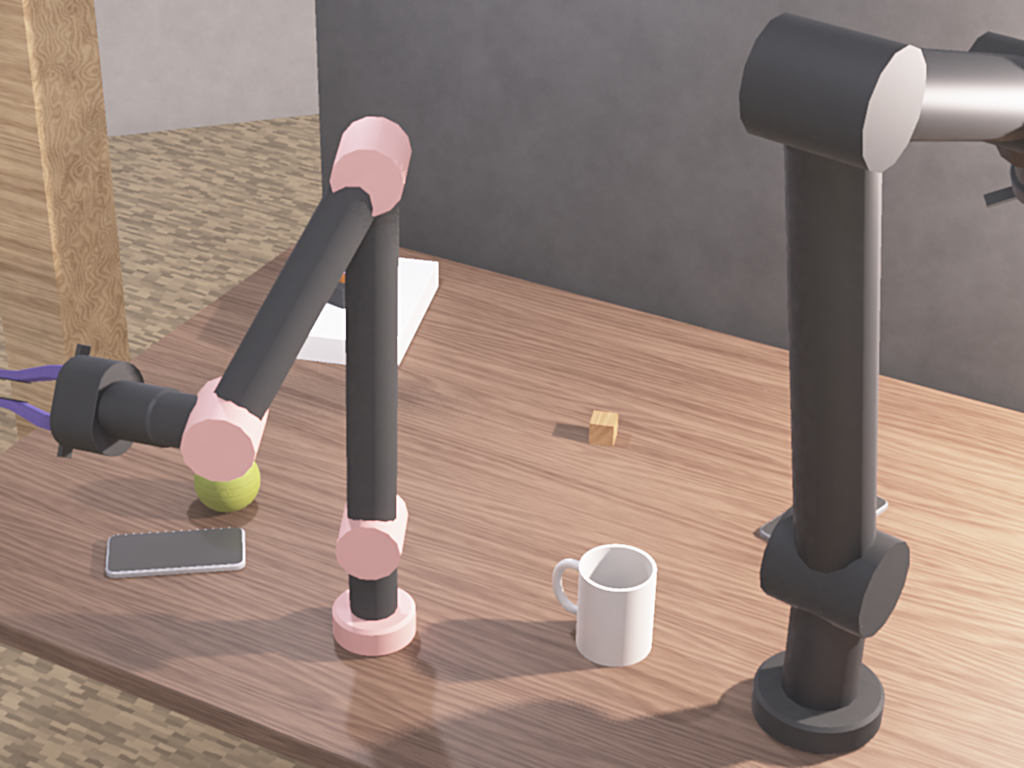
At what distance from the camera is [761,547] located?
2173mm

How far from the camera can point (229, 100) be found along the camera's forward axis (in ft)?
17.77

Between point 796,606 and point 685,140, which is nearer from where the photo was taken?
point 796,606

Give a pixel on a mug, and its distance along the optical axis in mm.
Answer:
(611,603), 1946 mm

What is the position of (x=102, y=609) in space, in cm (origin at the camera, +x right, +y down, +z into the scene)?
(-44.1, 24.3, 205.5)

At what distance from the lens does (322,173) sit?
283.3 cm

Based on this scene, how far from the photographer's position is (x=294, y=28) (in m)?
5.37

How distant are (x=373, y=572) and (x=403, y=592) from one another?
9.7cm

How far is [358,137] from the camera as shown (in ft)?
5.66

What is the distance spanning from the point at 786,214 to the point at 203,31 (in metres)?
3.97

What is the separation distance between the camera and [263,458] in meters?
2.31

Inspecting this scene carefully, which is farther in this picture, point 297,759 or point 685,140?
point 685,140

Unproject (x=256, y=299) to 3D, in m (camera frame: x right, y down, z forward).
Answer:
(-0.355, -0.117, 2.649)

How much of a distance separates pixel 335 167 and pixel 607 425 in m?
0.72

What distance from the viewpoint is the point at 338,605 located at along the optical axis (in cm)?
201.2

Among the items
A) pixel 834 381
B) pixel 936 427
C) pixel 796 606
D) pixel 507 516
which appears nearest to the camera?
pixel 834 381

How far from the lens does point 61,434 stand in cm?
179.9

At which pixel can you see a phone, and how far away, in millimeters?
(175, 552), 2131 millimeters

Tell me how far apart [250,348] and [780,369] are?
100.1 centimetres
